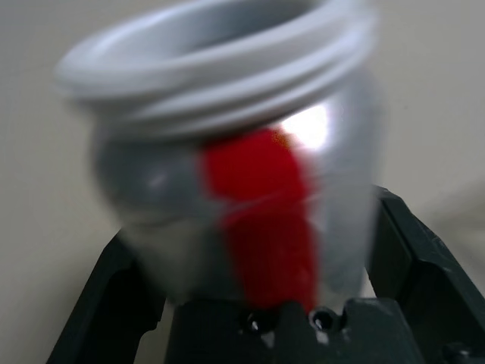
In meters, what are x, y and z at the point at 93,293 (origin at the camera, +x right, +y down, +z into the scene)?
(-0.037, 0.027, 0.072)

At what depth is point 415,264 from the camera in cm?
7.6

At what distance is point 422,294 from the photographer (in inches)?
3.02

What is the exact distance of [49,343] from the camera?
12.9 cm

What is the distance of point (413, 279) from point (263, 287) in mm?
41

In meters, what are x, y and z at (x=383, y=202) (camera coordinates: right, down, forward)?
(0.045, 0.006, 0.097)

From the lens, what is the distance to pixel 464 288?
6.8cm

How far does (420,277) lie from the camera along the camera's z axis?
7.6 centimetres

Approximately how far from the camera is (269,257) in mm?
67

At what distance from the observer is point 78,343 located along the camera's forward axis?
62 millimetres

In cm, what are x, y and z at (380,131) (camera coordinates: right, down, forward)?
(8.5, -3.2, 18.6)

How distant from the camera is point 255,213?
0.218 feet

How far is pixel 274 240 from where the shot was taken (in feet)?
0.220

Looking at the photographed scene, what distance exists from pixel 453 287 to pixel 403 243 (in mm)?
16
